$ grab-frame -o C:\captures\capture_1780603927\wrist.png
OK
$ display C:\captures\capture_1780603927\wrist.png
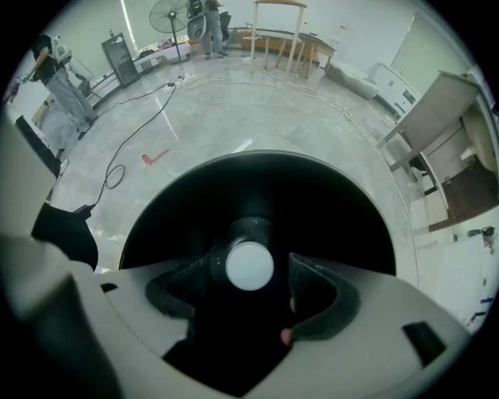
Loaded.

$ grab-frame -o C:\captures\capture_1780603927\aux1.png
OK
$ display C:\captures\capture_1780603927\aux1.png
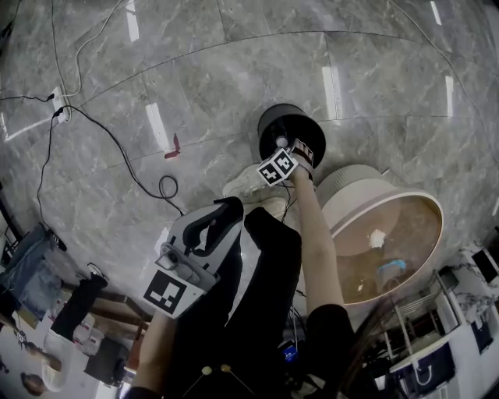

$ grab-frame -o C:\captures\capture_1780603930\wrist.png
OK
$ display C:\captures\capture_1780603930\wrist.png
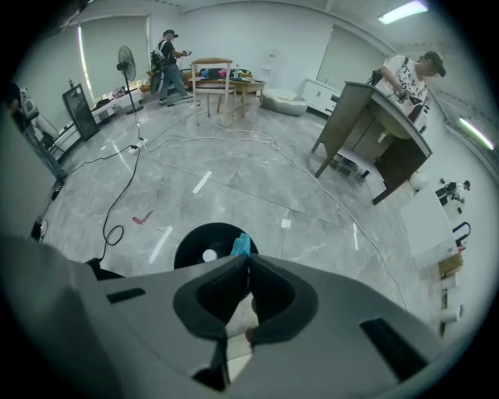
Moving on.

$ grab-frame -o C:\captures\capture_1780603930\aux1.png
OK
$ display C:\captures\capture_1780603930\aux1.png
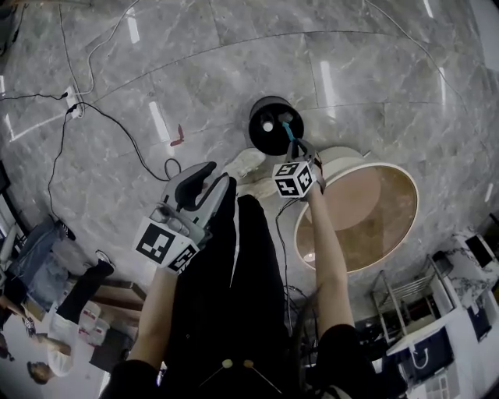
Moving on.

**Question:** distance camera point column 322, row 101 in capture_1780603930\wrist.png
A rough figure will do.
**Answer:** 197 centimetres

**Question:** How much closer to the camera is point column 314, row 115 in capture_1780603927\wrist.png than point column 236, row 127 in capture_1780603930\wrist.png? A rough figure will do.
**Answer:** 67 centimetres

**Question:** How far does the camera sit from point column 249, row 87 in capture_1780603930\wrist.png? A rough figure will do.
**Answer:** 114 centimetres

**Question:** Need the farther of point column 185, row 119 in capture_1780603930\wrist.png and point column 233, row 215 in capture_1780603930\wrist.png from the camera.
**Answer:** Point column 185, row 119 in capture_1780603930\wrist.png

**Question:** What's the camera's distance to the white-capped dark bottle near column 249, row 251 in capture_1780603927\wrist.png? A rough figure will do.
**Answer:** 9 centimetres

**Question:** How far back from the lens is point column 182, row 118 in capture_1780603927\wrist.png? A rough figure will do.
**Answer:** 46 centimetres

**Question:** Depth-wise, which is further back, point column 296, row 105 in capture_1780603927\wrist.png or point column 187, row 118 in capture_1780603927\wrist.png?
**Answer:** Point column 296, row 105 in capture_1780603927\wrist.png

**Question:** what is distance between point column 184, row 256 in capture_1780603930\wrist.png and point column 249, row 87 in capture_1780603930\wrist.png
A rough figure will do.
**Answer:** 176 centimetres

